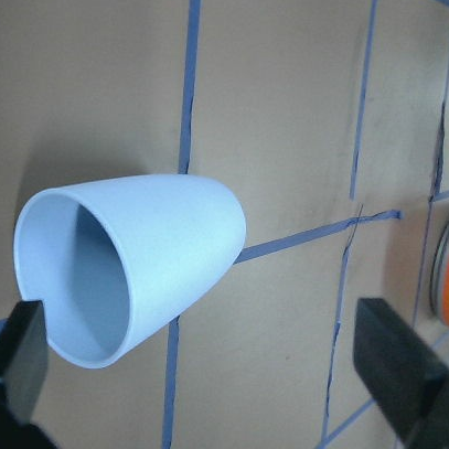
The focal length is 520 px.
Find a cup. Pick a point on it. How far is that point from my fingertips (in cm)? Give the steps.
Where the fingertips would meet: at (199, 307), depth ≈ 15.9 cm
Cup: at (91, 269), depth ≈ 26.0 cm
Ahead = object depth − fingertip depth = 26.0 − 15.9 = 10.1 cm
Right of the fingertips ≈ -4.8 cm
Down from the fingertips ≈ 0.5 cm
Total distance = √(ahead² + right² + down²) = √(10.1² + (-4.8)² + 0.5²) = 11.2 cm
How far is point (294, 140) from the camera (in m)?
0.410
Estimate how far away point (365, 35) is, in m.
0.468
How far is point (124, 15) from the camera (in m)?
0.274
